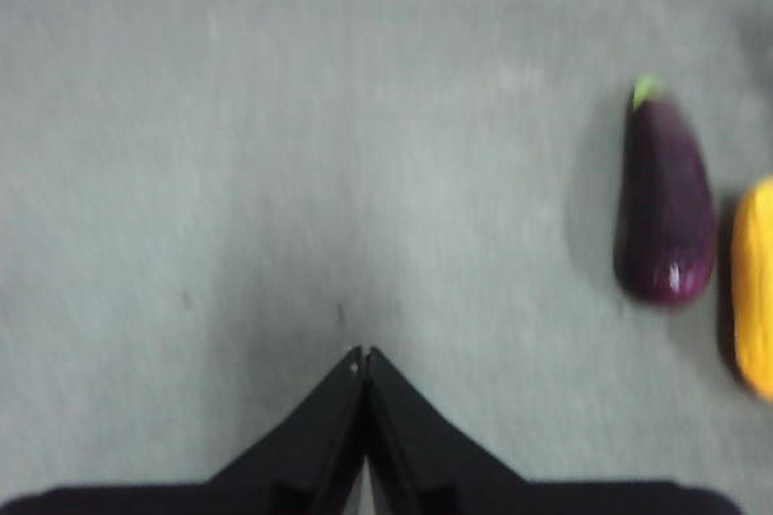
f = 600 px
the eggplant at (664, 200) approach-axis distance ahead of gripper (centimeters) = 20.2
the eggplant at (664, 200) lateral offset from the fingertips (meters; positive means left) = -0.164
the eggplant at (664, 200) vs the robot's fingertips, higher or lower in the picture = higher
